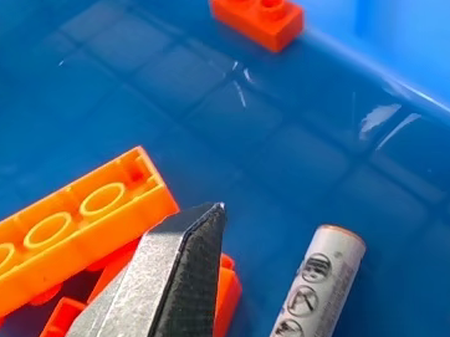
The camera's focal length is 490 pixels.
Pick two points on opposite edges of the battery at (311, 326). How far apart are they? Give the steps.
Real size ≈ 1.4 cm
Edge pixels: (280, 314), (330, 334)
Apparent size = √((330 - 280)² + (334 - 314)²) = 54 px
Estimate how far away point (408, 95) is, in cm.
16.4
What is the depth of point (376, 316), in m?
0.13
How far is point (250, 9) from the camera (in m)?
0.18
